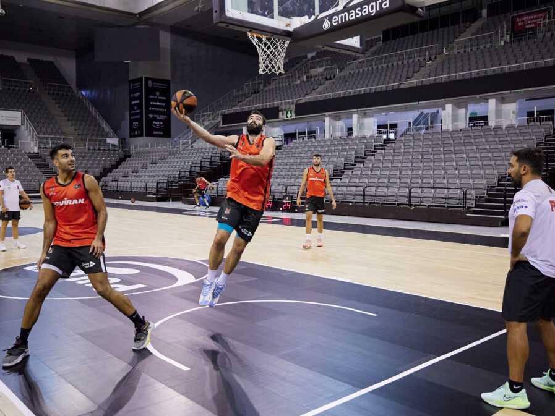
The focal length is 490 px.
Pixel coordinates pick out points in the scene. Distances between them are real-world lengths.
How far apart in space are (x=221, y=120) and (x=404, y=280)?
2694 cm

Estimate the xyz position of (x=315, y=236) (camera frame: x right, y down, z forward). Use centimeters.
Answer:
(90, 67, 1167)

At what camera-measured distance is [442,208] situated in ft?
50.1

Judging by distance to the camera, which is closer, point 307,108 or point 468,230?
point 468,230

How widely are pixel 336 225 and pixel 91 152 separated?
25289 millimetres

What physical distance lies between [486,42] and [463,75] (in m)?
4.55

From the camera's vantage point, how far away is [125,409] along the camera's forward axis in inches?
120

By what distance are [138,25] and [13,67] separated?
1226 cm

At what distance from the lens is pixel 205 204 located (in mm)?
21764

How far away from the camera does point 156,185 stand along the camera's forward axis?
26822mm

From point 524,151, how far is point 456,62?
76.2 feet

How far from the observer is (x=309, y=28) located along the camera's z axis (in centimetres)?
1070

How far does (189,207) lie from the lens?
2207 centimetres

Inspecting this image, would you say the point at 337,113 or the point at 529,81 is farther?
the point at 337,113

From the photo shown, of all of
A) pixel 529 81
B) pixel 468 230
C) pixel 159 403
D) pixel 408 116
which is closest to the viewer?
pixel 159 403

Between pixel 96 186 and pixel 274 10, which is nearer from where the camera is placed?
pixel 96 186

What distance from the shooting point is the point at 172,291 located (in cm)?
623

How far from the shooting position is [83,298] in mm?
5878

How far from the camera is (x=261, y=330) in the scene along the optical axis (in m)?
4.64

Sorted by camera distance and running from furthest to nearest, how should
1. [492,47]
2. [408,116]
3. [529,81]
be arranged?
[408,116]
[492,47]
[529,81]

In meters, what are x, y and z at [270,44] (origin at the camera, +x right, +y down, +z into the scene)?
(-0.19, -4.21, 12.73)

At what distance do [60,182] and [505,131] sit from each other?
1663cm

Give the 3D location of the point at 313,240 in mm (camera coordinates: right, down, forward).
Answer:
(799, 731, 11025)
